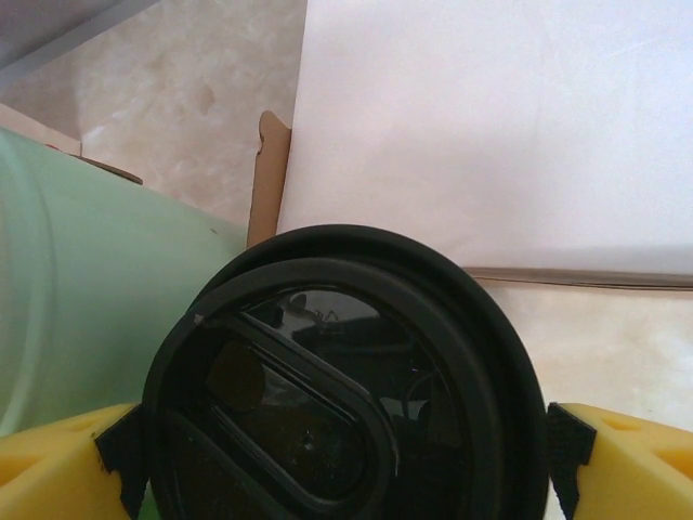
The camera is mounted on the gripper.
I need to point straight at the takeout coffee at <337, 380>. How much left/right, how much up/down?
Left by 0.1 inches, then up by 0.7 inches.

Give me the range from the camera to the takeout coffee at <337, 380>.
3.1 inches.

